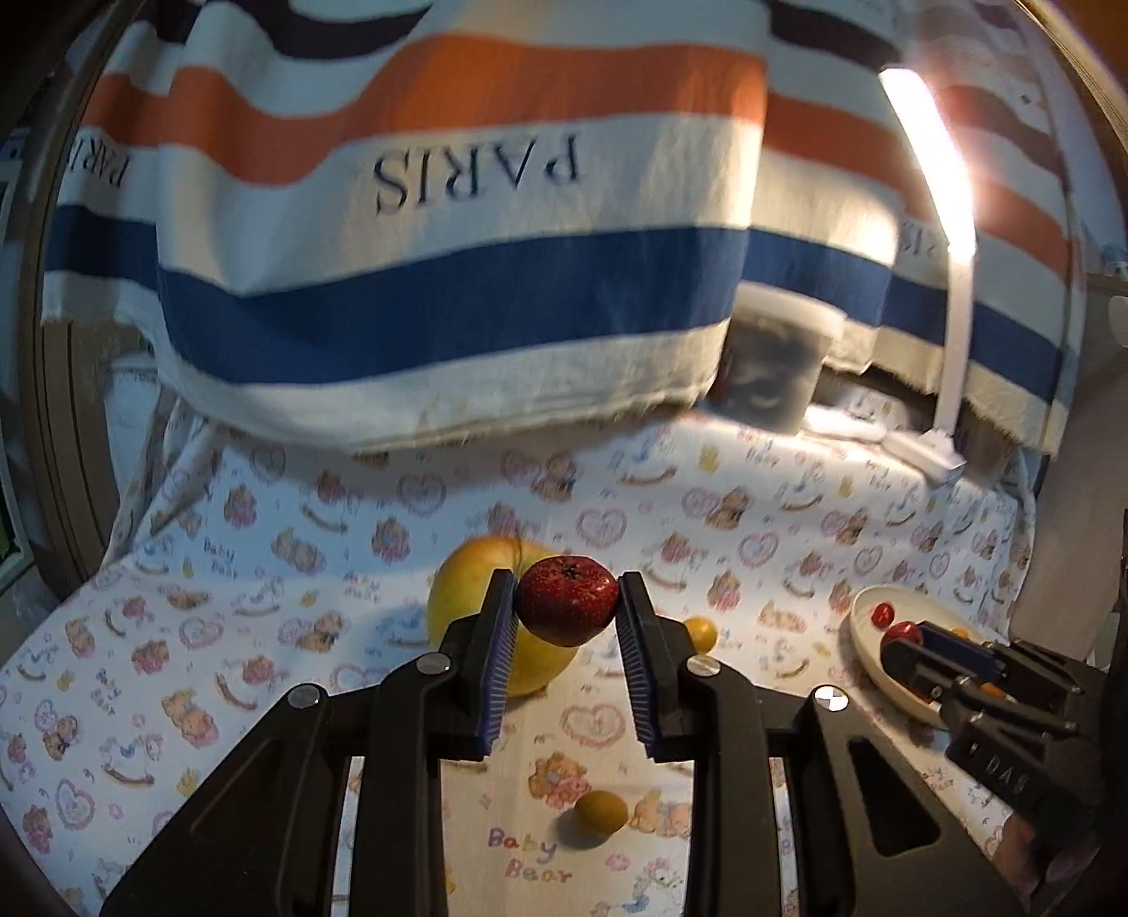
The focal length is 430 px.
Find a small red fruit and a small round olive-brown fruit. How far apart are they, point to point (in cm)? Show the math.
Small red fruit: pixel (565, 597), depth ≈ 10.5 cm
Small round olive-brown fruit: pixel (601, 813), depth ≈ 14.0 cm
Difference across the image ≈ 11.4 cm
Depth difference = 14.0 - 10.5 = 3.5 cm
Straight-line distance = sqrt(difference across the image^2 + depth difference^2) = sqrt(11.4^2 + 3.5^2) = 11.9 cm
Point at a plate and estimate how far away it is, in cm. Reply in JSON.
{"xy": [910, 606], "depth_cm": 31.7}
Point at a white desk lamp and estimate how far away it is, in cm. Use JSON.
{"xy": [930, 450], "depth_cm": 30.4}
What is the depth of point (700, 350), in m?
0.248
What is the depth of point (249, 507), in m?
0.273
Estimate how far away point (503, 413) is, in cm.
23.5
